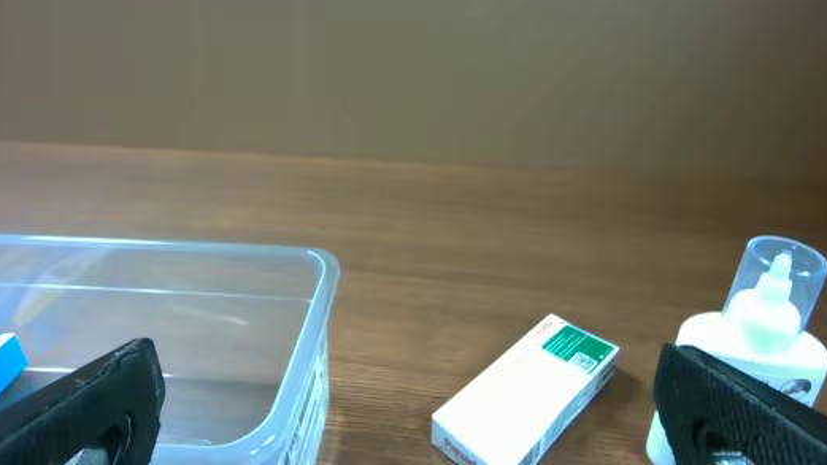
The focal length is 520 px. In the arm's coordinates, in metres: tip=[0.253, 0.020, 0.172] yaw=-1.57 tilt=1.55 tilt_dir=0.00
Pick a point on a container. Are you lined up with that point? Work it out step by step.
Container: pixel (227, 303)
Where the gripper would land if lowered straight down: below the picture
Gap right in the picture ≈ -0.115 m
Gap up in the picture ≈ 0.172 m
Picture right, in the arm's axes = (cos(yaw), sin(yaw)) = (cos(-1.57), sin(-1.57)) = (0.001, -1.000)
Picture up, in the arm's axes = (-sin(yaw), cos(yaw)) = (1.000, 0.001)
Move = gap right × picture right + gap up × picture up = -0.115 × (0.001, -1.000) + 0.172 × (1.000, 0.001) = (0.172, 0.115) m
Target = tip + move = (0.253, 0.020) + (0.172, 0.115) = (0.425, 0.135) m
Length of the move = √(0.172² + 0.115²) = 0.207 m
Lined up (within 0.02 m)? 0.207 ≥ 0.02, so no
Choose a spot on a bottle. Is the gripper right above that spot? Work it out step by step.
Bottle: pixel (753, 335)
Where the gripper would land if lowered straight down: below the picture
Gap right in the picture ≈ 0.145 m
Gap up in the picture ≈ 0.103 m
Picture right, in the arm's axes = (cos(yaw), sin(yaw)) = (cos(-1.57), sin(-1.57)) = (0.001, -1.000)
Picture up, in the arm's axes = (-sin(yaw), cos(yaw)) = (1.000, 0.001)
Move = gap right × picture right + gap up × picture up = 0.145 × (0.001, -1.000) + 0.103 × (1.000, 0.001) = (0.103, -0.145) m
Target = tip + move = (0.253, 0.020) + (0.103, -0.145) = (0.356, -0.125) m
Length of the move = √(0.103² + (-0.145)²) = 0.178 m
Lined up (within 0.02 m)? 0.178 ≥ 0.02, so no
